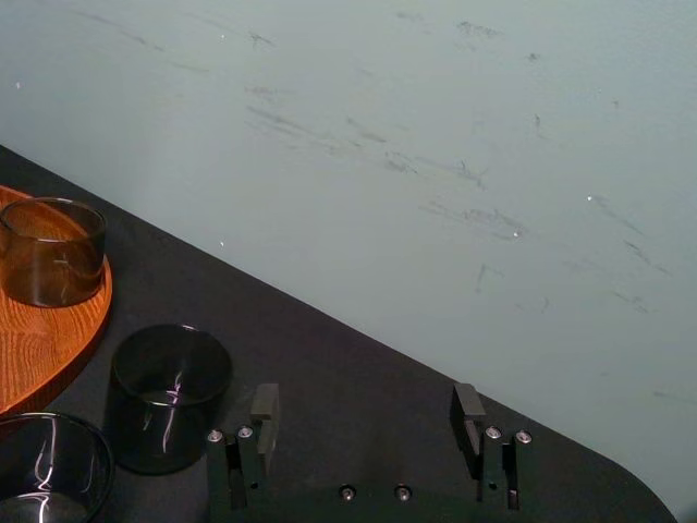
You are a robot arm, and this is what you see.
- distance from camera to the point at 401,434: 33.5 cm
- the point at 41,436 z-depth: 19.9 cm
- range to the point at 88,28: 43.2 cm
- extra camera distance the point at 355,122 compared to the point at 100,256: 5.6 cm
- the point at 174,264 depth (from camera): 42.5 cm
- camera range to the point at 171,27: 40.5 cm
